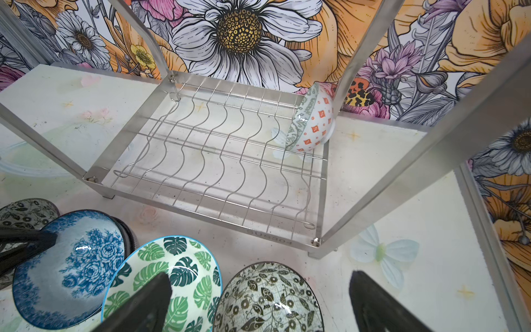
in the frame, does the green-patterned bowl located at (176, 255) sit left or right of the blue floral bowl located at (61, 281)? right
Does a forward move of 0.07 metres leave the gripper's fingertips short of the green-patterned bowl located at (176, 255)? yes
